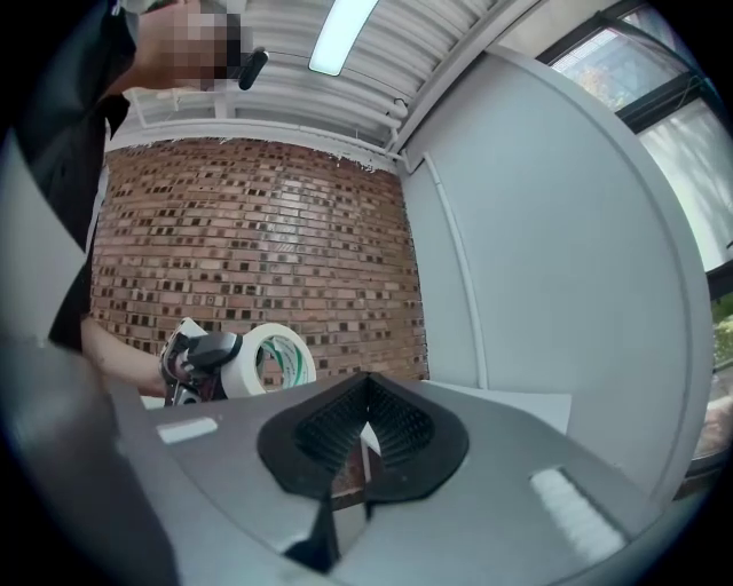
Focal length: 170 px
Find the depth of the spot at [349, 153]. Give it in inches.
about 50.1 in

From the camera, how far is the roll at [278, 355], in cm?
about 20.4 cm

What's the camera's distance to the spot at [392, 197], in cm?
about 133.1 cm

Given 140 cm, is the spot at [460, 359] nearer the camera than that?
yes

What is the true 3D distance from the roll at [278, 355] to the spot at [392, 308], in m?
about 0.897 m

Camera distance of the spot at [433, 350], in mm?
about 1046 mm

